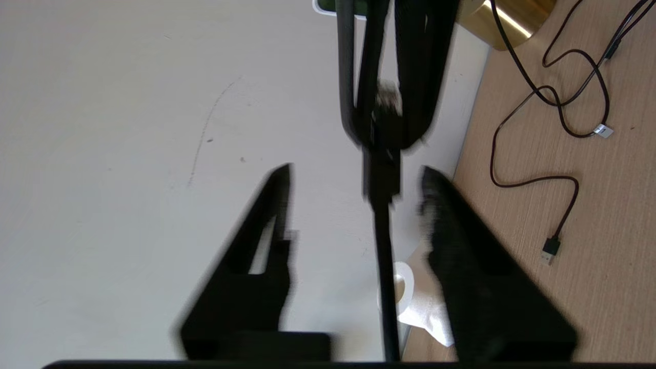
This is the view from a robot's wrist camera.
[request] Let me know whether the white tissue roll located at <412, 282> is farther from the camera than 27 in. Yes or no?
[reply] no
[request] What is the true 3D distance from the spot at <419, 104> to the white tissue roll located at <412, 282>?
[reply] 13.3 in
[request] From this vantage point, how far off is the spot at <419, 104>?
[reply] 4.4 in
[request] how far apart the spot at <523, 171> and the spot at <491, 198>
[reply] 2.2 in
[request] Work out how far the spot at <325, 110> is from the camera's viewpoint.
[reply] 19.1 in
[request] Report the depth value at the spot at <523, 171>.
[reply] 16.8 in
